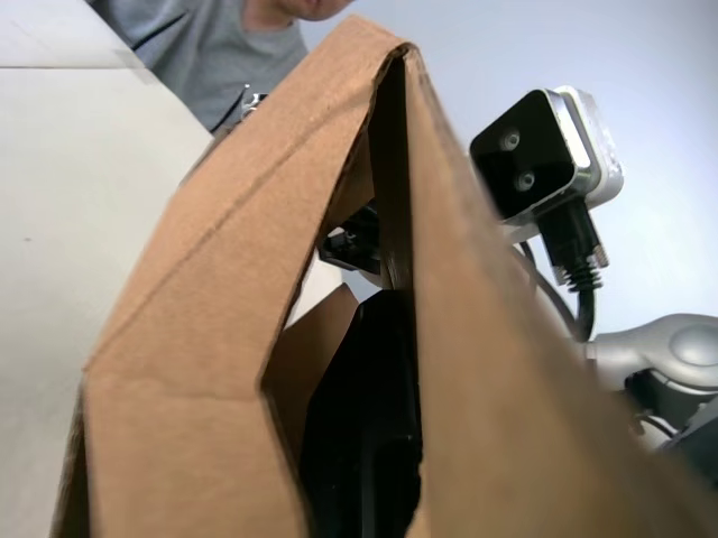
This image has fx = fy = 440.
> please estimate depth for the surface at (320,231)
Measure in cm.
5.8 centimetres
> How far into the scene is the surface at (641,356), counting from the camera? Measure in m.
0.294 metres
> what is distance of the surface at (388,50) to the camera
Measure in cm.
6.2 centimetres
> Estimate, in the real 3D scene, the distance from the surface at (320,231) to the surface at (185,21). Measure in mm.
752 millimetres
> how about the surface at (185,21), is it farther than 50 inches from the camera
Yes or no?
no
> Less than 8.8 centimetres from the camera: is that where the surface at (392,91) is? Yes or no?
yes
